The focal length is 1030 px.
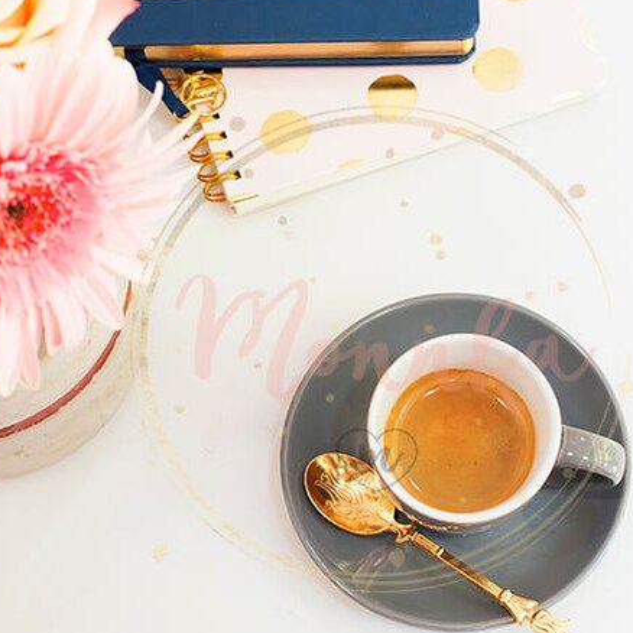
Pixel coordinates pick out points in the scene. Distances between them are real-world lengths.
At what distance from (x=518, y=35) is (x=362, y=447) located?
278mm

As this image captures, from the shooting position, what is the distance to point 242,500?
0.58 meters

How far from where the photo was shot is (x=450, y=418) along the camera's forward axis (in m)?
0.57

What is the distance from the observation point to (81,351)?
19.6 inches

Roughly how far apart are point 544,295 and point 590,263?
36mm

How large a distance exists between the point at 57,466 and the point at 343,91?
0.28 meters

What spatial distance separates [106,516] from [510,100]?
0.35 m

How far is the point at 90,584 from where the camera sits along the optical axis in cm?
57

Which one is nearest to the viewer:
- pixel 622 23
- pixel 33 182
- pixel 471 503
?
pixel 33 182

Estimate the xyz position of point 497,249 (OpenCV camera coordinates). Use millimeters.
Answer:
(110, -41, 624)

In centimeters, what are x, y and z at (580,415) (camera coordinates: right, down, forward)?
(15, 6, 57)

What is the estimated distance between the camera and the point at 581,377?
0.57 metres

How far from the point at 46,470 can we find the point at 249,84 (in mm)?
258

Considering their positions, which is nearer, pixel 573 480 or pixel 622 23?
pixel 573 480

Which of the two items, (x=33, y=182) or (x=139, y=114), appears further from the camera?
(x=139, y=114)

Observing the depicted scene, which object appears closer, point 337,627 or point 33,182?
point 33,182

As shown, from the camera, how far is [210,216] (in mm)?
633

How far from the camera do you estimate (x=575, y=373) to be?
0.57 metres

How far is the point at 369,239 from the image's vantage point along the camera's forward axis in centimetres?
63

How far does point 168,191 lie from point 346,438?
24 centimetres

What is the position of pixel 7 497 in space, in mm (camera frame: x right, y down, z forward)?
(-175, 103, 585)

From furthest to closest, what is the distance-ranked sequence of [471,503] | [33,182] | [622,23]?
[622,23] > [471,503] > [33,182]

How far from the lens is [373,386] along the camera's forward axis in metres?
0.58
